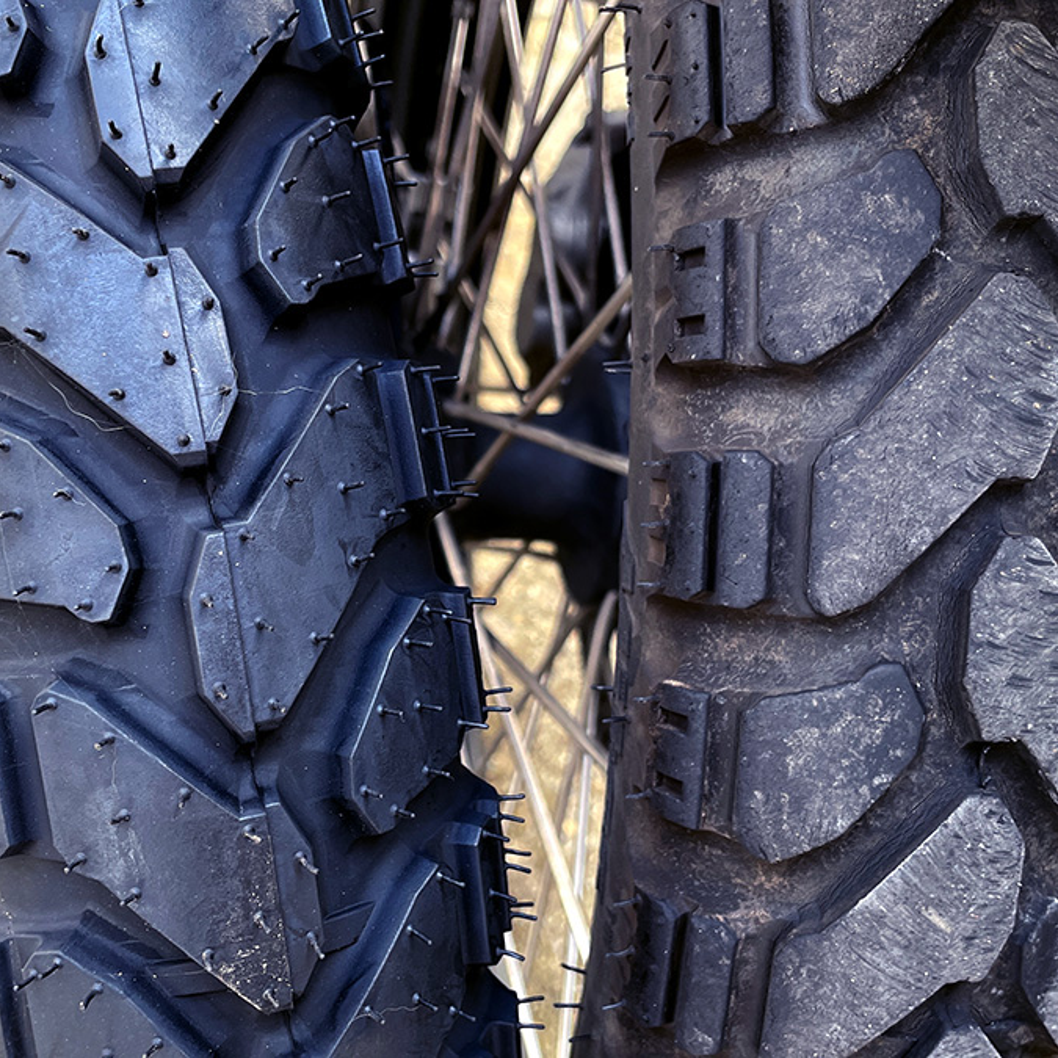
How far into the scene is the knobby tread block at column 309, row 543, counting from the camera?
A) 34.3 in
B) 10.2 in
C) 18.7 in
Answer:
B) 10.2 in
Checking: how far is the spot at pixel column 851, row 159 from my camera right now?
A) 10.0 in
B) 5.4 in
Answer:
A) 10.0 in
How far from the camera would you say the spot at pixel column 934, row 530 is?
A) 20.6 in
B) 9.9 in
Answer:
B) 9.9 in
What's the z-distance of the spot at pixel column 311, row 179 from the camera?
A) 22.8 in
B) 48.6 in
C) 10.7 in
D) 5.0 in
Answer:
C) 10.7 in
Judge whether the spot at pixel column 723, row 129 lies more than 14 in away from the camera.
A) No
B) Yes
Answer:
A) No
